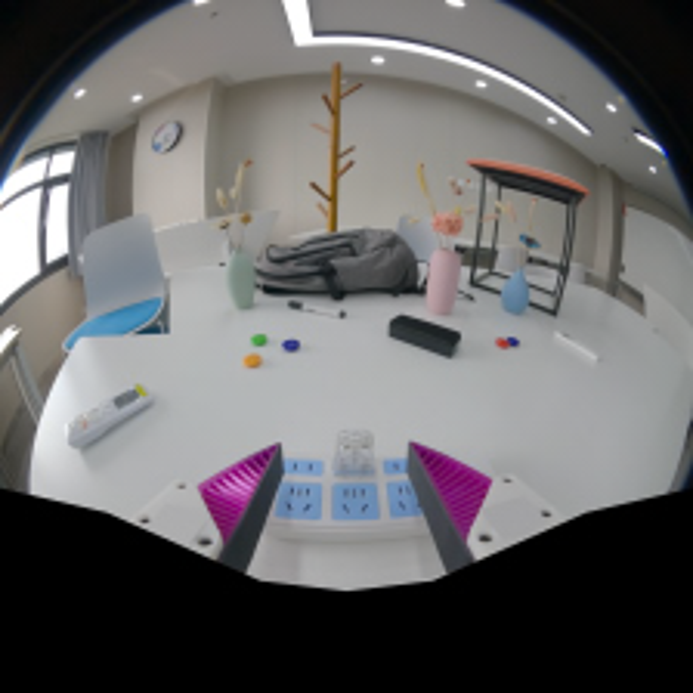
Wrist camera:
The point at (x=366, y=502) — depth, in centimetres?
18.9 centimetres.

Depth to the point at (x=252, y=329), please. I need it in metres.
0.536 metres.

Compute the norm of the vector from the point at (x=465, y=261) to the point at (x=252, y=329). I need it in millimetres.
2432 millimetres.

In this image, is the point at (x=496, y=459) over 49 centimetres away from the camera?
No.

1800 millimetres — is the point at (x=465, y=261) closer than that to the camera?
No.

